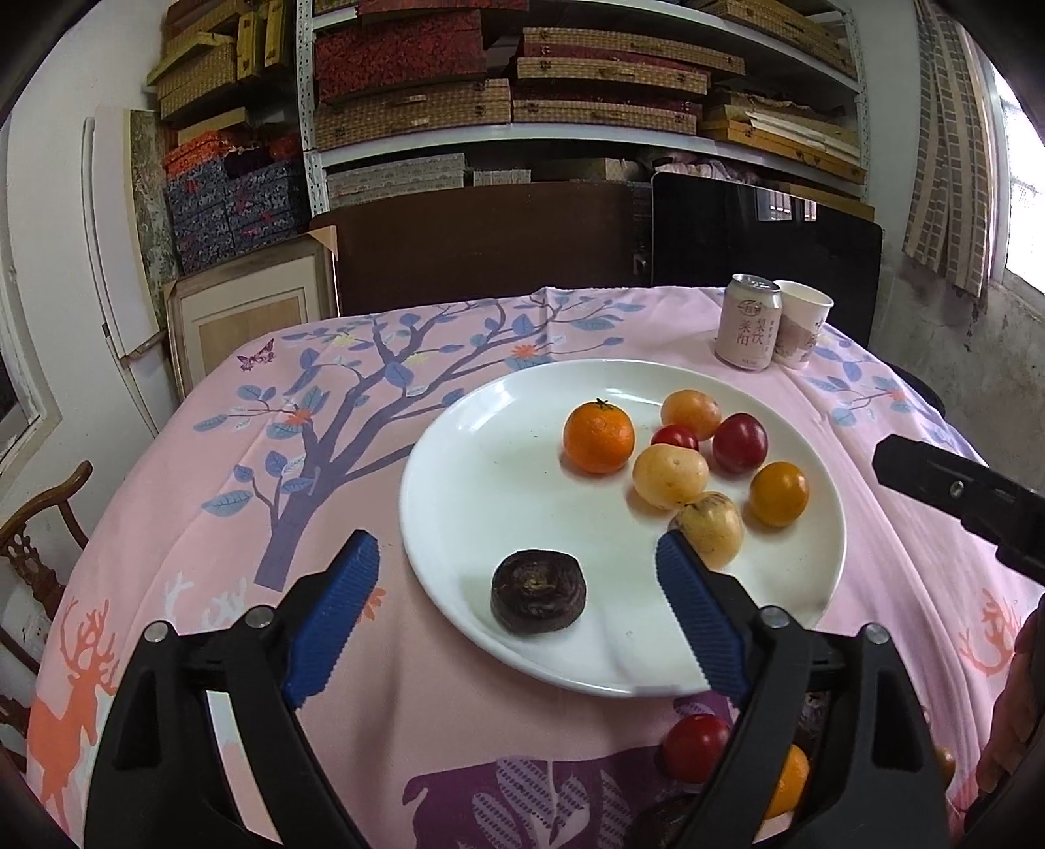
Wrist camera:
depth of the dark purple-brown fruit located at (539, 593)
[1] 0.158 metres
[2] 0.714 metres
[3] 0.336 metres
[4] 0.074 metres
1
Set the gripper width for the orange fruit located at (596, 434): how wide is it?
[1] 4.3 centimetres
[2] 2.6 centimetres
1
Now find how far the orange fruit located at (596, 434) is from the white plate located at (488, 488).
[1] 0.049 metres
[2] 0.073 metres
2
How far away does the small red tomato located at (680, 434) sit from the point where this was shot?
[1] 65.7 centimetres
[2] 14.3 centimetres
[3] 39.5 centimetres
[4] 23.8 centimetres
4
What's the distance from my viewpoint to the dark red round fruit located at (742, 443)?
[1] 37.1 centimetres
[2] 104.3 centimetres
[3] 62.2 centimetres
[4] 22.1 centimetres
4
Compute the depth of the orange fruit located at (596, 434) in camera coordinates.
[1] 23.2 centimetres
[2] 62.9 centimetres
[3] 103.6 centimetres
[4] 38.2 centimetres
1
